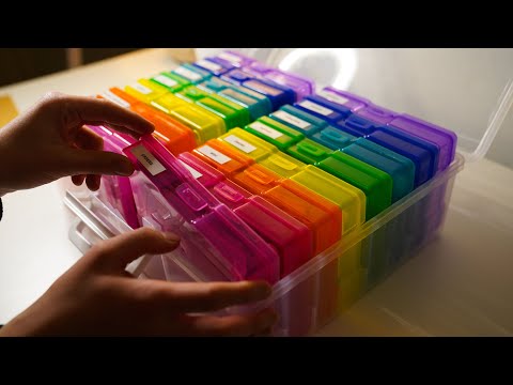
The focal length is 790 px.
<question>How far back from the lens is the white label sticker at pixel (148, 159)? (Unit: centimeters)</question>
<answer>65.3 cm</answer>
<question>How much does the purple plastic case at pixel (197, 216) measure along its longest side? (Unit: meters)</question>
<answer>0.157 m</answer>
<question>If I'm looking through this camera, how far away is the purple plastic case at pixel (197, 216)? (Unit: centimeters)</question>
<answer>61.6 cm</answer>
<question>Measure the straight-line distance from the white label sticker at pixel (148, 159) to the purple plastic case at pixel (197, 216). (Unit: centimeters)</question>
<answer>7.3 cm</answer>
